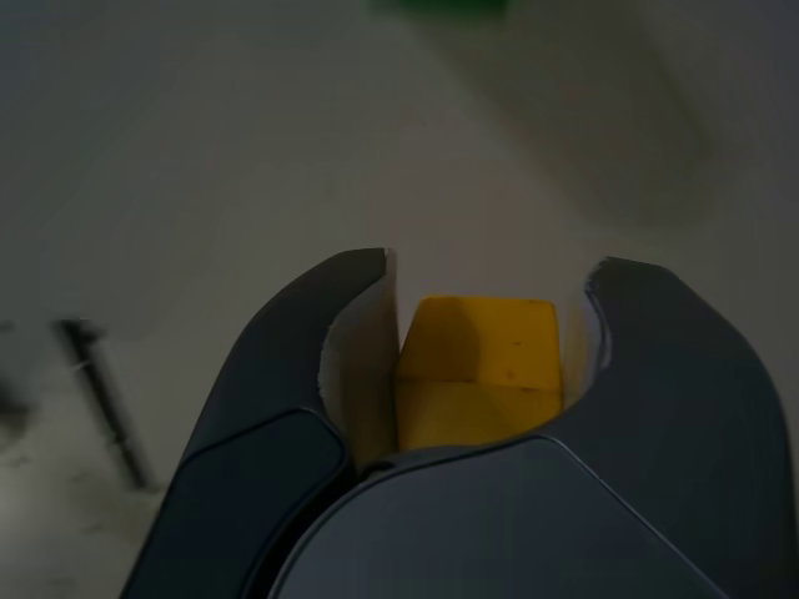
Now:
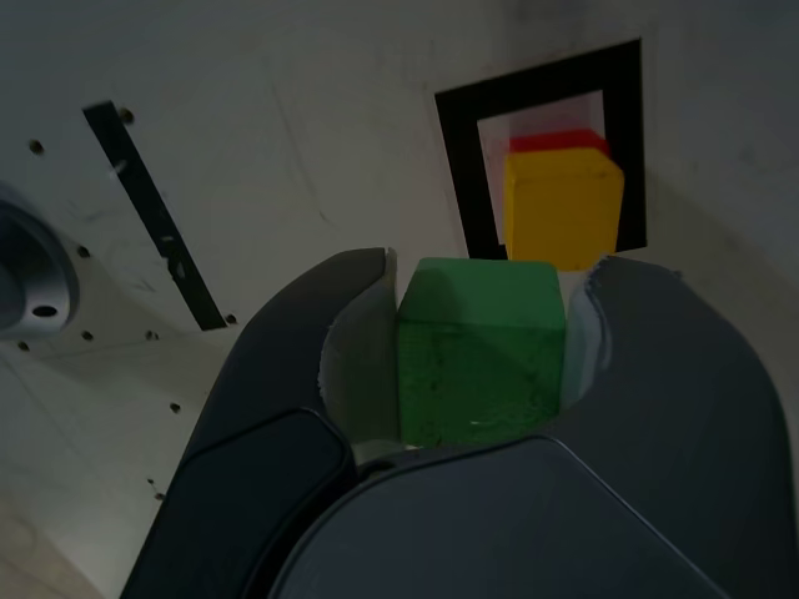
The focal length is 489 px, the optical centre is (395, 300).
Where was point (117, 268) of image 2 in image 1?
[56, 429]
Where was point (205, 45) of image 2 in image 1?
[175, 317]
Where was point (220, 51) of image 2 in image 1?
[188, 325]
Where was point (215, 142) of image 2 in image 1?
[169, 379]
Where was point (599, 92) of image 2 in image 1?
hidden
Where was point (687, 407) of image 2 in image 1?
on the gripper
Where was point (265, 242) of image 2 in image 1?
hidden
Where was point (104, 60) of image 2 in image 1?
[78, 296]
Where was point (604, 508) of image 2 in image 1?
on the gripper
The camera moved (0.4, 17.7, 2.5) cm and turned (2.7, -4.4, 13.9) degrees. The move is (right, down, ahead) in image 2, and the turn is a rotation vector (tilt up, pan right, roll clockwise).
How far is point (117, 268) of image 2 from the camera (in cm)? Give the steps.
Match in image 1: (56, 429)
Lens distortion: small
Without the rotation = (56, 429) rotated by (-2.7, 4.4, -13.9) degrees = (145, 519)
Disparity in y = 519 − 268 = 251 px
Pixels from centre = 519 − 300 = 219 px
Depth = (focal length × move down − pixels from centre × move ahead) ÷ disparity = (489 × 17.7 − 219 × 2.5) ÷ 251 = (8655.3 − 547.5) ÷ 251 = 8107.8 ÷ 251 = 32.3 cm
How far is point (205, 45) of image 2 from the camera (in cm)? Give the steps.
Match in image 1: (175, 317)
Lens distortion: small
Without the rotation = (175, 317) rotated by (-2.7, 4.4, -13.9) degrees = (230, 386)
Disparity in y = 386 − 45 = 341 px
Pixels from centre = 386 − 300 = 86 px
Depth = (focal length × move down − pixels from centre × move ahead) ÷ disparity = (489 × 17.7 − 86 × 2.5) ÷ 341 = (8655.3 − 215) ÷ 341 = 8440.3 ÷ 341 = 24.8 cm
